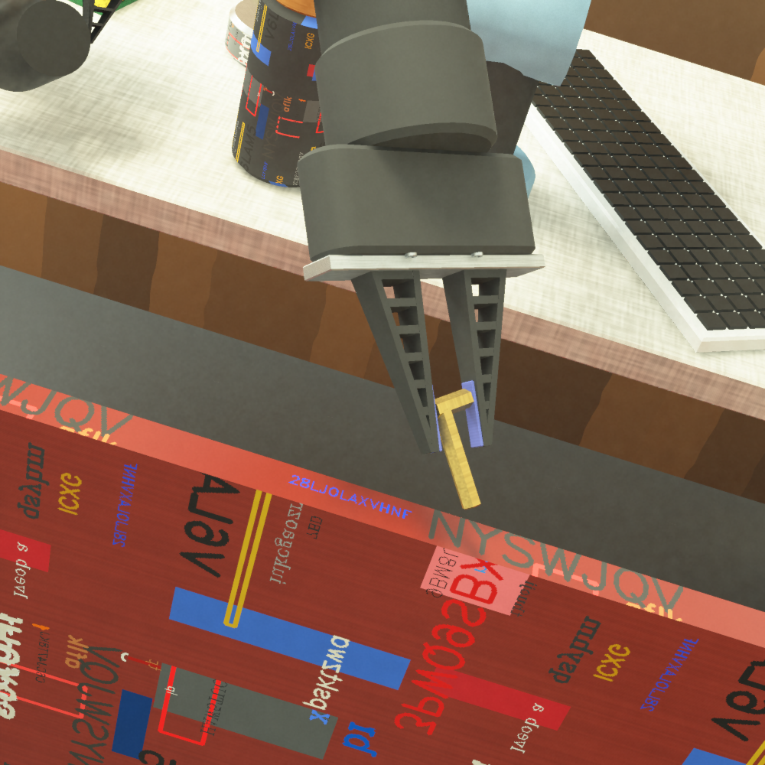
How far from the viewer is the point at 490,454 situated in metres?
1.74

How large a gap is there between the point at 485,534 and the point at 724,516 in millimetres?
1328

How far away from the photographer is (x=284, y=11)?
83.3cm

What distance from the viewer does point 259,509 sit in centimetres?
51.2

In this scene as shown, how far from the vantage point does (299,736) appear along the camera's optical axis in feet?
1.98

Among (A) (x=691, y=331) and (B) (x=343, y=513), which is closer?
(B) (x=343, y=513)

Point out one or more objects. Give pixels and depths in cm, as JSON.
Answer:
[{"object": "cup", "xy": [40, 43], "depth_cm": 76.8}]

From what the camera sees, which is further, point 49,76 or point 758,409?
point 758,409

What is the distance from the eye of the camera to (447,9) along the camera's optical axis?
0.49 m

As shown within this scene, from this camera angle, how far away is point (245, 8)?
1.05m

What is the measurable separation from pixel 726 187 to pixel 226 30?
0.45 m

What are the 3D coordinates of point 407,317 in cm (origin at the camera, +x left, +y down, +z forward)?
(-1.0, -2.6, 49.5)

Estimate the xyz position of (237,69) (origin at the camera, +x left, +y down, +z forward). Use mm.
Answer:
(121, -262, 1037)

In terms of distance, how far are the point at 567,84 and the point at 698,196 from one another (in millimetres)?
183

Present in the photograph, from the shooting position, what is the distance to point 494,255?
513 millimetres

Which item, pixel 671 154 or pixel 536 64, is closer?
pixel 536 64

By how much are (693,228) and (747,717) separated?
53.0cm

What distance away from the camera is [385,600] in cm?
53.2
